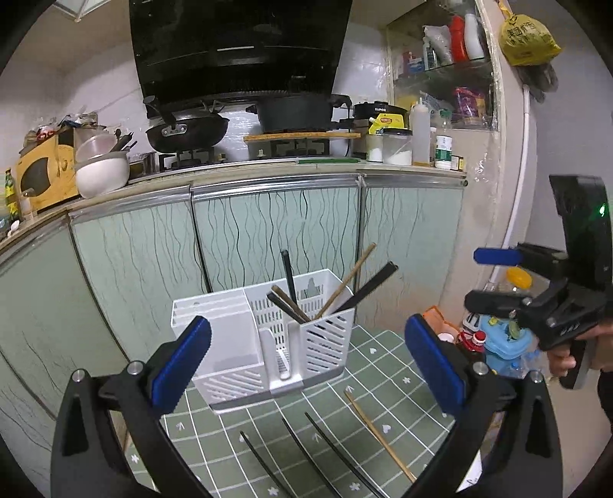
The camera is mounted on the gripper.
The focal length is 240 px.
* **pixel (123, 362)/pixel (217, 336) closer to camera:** pixel (217, 336)
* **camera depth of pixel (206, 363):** 27.3 centimetres
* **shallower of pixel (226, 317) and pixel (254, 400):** pixel (226, 317)
